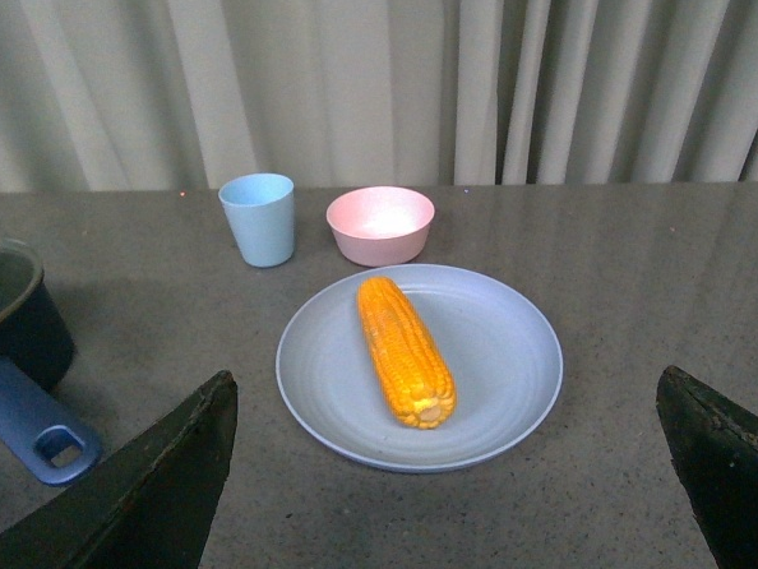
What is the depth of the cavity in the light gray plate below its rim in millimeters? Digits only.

22

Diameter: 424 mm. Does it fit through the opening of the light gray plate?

No.

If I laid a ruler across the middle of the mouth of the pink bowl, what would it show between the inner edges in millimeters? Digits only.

108

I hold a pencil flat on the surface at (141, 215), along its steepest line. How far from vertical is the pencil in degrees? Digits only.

90

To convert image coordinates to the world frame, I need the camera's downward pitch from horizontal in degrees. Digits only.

36

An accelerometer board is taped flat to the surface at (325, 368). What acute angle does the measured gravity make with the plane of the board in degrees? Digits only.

75

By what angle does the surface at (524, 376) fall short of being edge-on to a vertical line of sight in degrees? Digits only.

69

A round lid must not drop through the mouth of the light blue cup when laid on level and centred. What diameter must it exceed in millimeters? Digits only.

68

